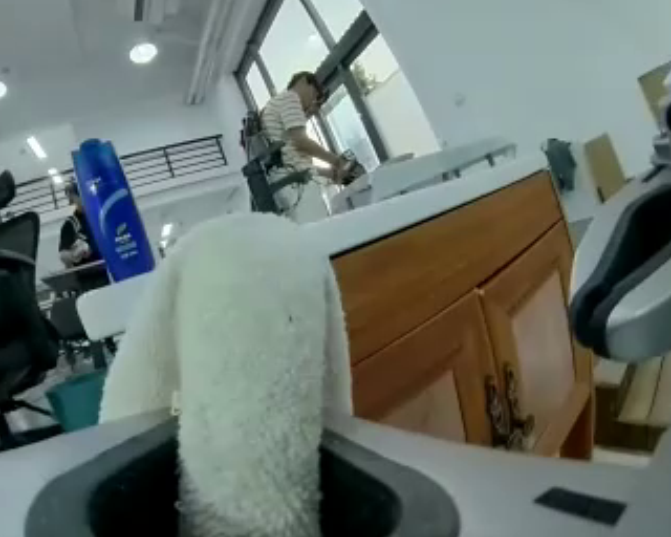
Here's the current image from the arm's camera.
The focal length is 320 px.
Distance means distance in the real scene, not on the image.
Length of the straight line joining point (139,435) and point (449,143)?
Roughly 11ft.
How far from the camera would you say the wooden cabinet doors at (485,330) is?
Roughly 1ft.
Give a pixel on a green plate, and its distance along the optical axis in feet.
I can't see the green plate here.
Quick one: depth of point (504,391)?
Roughly 1ft.
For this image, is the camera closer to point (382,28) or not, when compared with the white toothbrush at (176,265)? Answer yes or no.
No white toothbrush in view, so I can't say.
